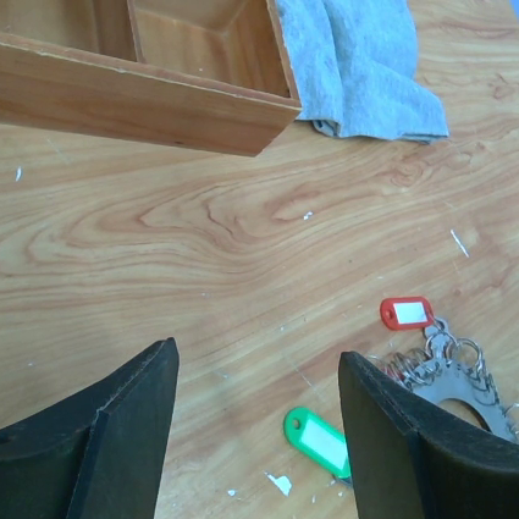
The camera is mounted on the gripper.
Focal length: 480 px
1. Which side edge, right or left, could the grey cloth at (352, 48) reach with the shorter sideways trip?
right
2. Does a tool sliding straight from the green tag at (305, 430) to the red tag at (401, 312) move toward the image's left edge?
no
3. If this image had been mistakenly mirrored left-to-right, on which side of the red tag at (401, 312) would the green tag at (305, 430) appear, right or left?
right
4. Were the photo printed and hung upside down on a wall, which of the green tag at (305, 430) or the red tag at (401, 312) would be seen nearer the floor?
the red tag
